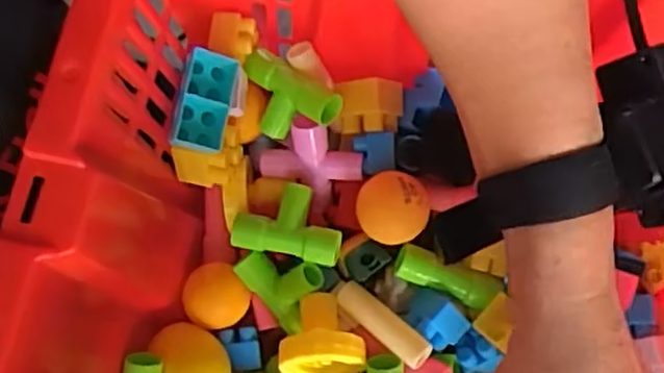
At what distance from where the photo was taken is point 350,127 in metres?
0.383

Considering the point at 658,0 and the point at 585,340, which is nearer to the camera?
the point at 585,340

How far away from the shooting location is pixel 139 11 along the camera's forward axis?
298 millimetres

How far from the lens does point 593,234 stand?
9.43 inches

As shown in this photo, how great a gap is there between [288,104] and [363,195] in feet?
0.207

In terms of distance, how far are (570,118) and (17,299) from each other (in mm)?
206

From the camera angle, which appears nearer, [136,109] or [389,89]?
[136,109]

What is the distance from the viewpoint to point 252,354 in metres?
0.376

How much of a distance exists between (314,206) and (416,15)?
0.167 metres

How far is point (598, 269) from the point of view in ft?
0.798

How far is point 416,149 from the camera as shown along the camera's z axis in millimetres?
387

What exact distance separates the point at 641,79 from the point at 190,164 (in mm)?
216

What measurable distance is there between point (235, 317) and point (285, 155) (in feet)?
0.305

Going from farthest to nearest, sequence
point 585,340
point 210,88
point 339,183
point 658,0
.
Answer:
point 339,183 → point 210,88 → point 658,0 → point 585,340

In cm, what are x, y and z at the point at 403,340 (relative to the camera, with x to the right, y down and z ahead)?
(3.6, 7.8, 35.2)

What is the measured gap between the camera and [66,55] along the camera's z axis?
0.875 ft

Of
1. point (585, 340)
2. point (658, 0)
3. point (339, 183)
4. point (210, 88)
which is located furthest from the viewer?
point (339, 183)

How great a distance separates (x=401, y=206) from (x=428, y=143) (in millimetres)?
51

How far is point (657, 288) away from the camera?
15.04 inches

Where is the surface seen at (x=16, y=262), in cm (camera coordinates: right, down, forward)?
(-11.4, 2.7, 25.1)

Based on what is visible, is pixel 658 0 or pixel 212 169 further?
pixel 212 169

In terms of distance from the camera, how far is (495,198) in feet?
0.908

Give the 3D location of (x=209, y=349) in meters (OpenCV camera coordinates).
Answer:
(-0.065, 0.087, 0.368)
